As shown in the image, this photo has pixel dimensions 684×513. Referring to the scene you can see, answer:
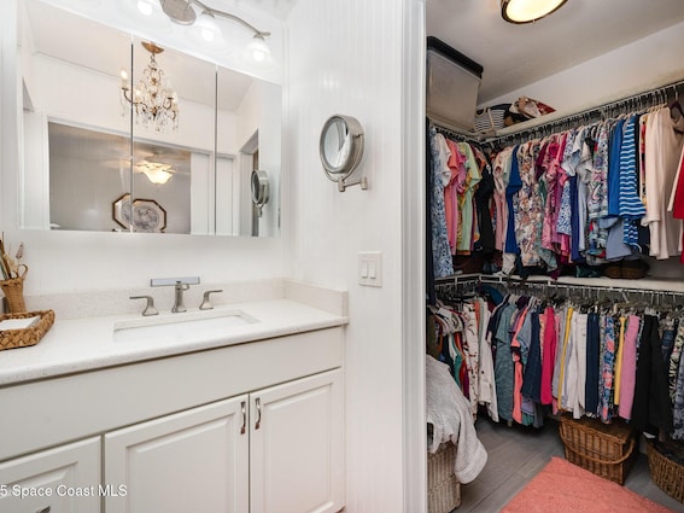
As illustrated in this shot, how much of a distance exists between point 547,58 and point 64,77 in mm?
2621

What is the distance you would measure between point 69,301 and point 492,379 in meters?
2.27

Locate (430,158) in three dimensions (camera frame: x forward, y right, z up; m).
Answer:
(1.57, 0.45, 0.49)

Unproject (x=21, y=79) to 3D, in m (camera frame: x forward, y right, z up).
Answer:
(1.20, -1.20, 0.67)

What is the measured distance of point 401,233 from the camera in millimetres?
1064

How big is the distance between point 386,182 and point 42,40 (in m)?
1.44

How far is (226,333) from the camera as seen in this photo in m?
1.07

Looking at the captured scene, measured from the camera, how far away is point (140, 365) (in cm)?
93

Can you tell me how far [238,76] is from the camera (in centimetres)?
163

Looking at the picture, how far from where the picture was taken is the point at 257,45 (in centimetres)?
171

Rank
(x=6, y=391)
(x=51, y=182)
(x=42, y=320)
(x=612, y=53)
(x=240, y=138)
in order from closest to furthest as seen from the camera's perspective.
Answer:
(x=6, y=391) → (x=42, y=320) → (x=51, y=182) → (x=240, y=138) → (x=612, y=53)

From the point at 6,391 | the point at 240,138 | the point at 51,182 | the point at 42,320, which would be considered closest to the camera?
the point at 6,391

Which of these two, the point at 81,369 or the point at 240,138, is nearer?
the point at 81,369

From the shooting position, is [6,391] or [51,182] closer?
[6,391]

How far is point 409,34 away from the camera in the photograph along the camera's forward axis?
1062 millimetres

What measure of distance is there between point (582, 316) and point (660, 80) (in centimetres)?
122

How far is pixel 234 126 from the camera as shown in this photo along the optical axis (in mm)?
1624

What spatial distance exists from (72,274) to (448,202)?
1866mm

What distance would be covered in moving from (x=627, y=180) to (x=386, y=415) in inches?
61.6

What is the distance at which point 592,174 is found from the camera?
1.61 m

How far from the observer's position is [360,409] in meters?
1.27

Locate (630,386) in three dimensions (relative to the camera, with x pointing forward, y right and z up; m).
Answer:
(1.49, 1.40, -0.63)

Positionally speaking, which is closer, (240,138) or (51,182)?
(51,182)
